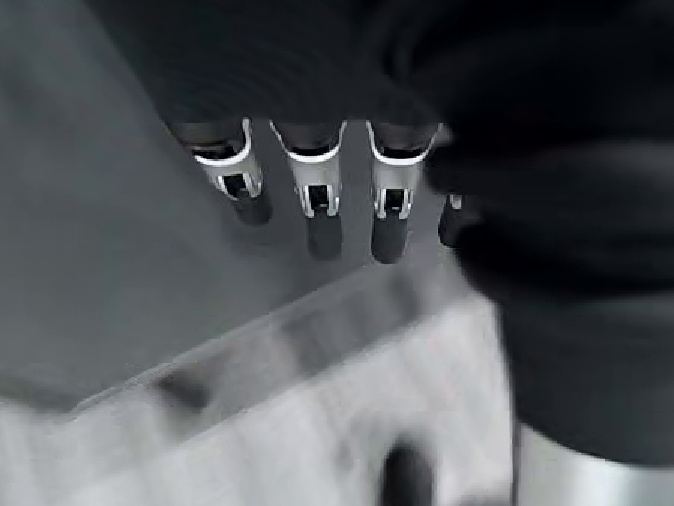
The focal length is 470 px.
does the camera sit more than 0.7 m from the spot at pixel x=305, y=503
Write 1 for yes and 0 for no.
0
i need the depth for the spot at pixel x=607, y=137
0.060 m.
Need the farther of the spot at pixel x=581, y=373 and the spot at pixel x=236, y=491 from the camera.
The spot at pixel x=236, y=491.
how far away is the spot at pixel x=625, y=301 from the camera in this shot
0.069 m.
